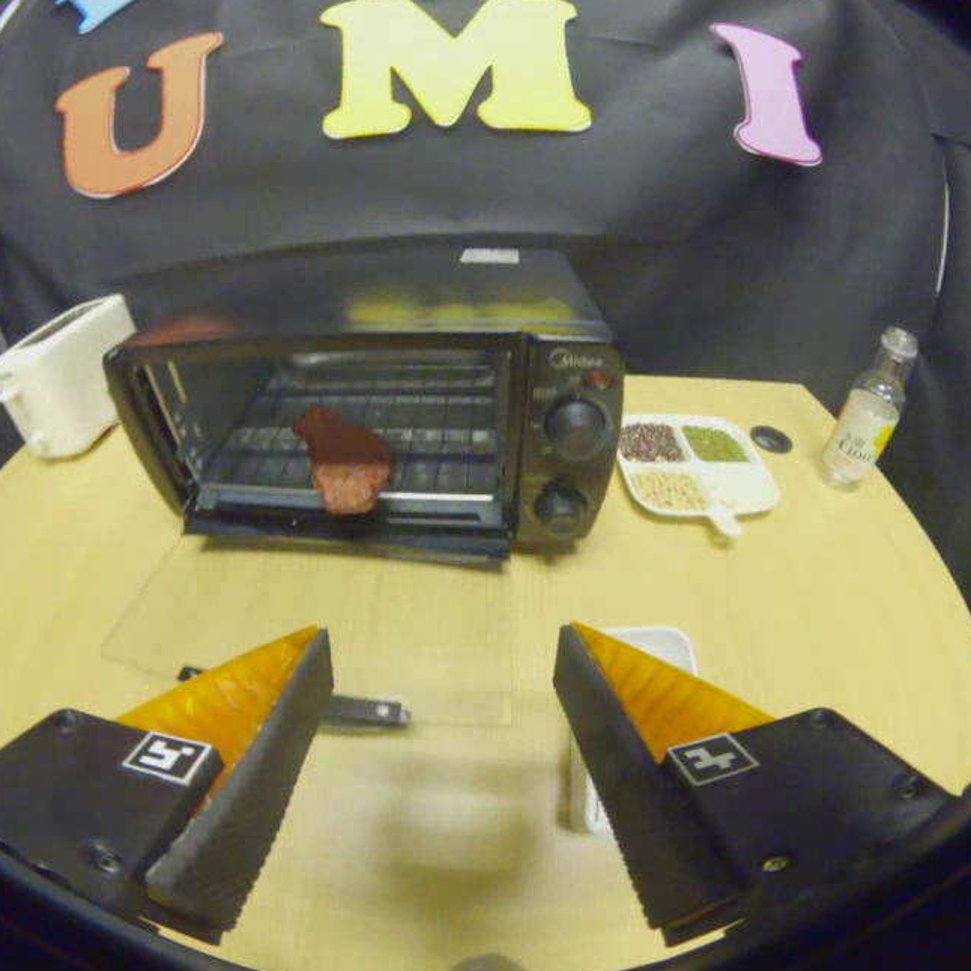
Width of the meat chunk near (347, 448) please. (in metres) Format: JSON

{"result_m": 0.062}

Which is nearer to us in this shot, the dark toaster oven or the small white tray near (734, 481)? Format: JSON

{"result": "dark toaster oven"}

